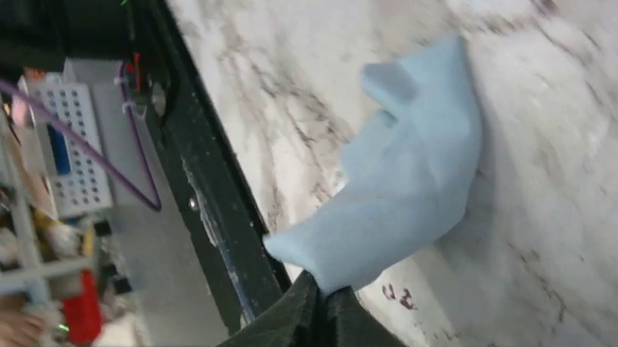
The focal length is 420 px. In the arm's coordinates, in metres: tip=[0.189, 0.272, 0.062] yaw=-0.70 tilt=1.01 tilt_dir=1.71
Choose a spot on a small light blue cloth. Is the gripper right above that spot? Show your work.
Small light blue cloth: at (411, 161)
Going straight down, the gripper lands at: (419, 248)
Offset right in the image ≈ 0.016 m
Offset up in the image ≈ 0.041 m
Image right, in the arm's axes = (cos(yaw), sin(yaw)) = (cos(-0.70), sin(-0.70)) = (0.765, -0.644)
Image up, in the arm's axes = (-sin(yaw), cos(yaw)) = (0.644, 0.765)
Move = offset right × image right + offset up × image up = 0.016 × (0.765, -0.644) + 0.041 × (0.644, 0.765) = (0.039, 0.021) m
Goal = tip + move = (0.189, 0.272) + (0.039, 0.021) = (0.228, 0.293) m
Distance to move = √(0.039² + 0.021²) = 0.044 m
Lined up (within 0.02 m)? 0.044 ≥ 0.02, so no
